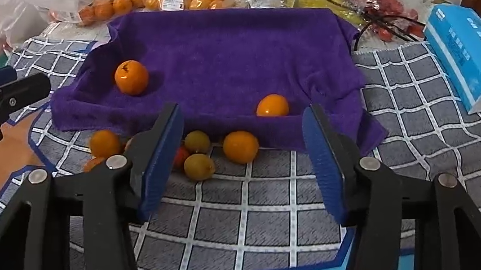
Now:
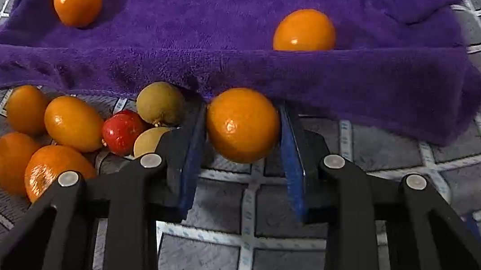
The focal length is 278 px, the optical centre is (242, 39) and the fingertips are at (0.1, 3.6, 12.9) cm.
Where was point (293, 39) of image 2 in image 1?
[266, 110]
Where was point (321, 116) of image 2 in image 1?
[280, 149]
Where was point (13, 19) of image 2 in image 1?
[81, 83]
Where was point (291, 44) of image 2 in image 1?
[265, 113]
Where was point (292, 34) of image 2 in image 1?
[266, 107]
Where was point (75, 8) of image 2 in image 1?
[134, 84]
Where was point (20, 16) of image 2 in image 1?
[85, 82]
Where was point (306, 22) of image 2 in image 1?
[274, 101]
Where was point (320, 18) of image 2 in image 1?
[281, 99]
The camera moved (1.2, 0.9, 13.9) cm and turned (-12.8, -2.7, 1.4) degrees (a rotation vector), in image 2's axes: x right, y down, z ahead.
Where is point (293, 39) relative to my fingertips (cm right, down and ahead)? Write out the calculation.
Same point in image 1: (266, 110)
Lens distortion: small
With the camera's turn undone = (266, 110) rotated by (12.8, 2.7, -1.4) degrees = (279, 46)
Parallax in x = 279 - 293 = -14 px
Pixels from centre = 279 - 242 = 37 px
Depth = (focal length · move right - pixels from centre · move ahead) / parallax = (278 · 1.2 - 37 · 13.9) / (-14) = (333.6 - 514.3) / (-14) = -180.7 / (-14) = 12.9 cm
Right of the camera = (x - centre x) · depth / focal length = (293 - 242) · 12.9 / 278 = 2.4 cm
Down from the camera = (y - centre y) · depth / focal length = (39 - 39) · 12.9 / 278 = 0.0 cm
From the fingertips = (right, down, depth) - fingertips = (2.4, 0.0, 12.9) - (0.1, 3.6, 12.9) = (2.3, -3.6, 0.0) cm
Would closing now pinch that exact spot? no
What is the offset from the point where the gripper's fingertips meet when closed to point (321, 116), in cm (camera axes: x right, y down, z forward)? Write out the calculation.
Same point in image 1: (280, 149)
Lens distortion: too large to triangulate
Depth ≈ 13.5 cm
Right of the camera ≈ 4.1 cm
Down from the camera ≈ 4.0 cm
From the fingertips = (right, down, depth) - fingertips = (4.1, 4.0, 13.5) - (0.1, 3.6, 12.9) = (4.0, 0.4, 0.6) cm
Would closing now pinch that exact spot? maybe
